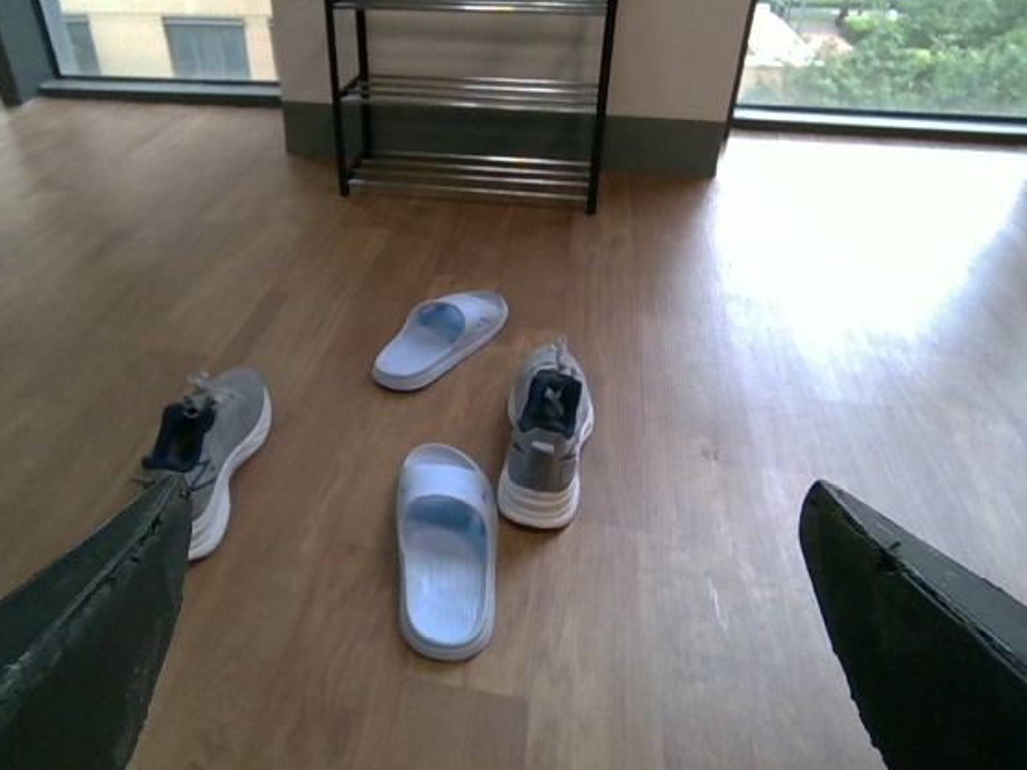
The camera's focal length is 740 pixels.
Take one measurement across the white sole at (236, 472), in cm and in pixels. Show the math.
True size ~ 19.3 cm
Edges: (192, 561), (271, 404)
Size in the image = sqrt((271 - 192)**2 + (561 - 404)**2) = 176 px
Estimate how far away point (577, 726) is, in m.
0.591
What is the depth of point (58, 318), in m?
1.095
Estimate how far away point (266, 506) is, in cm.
78.7
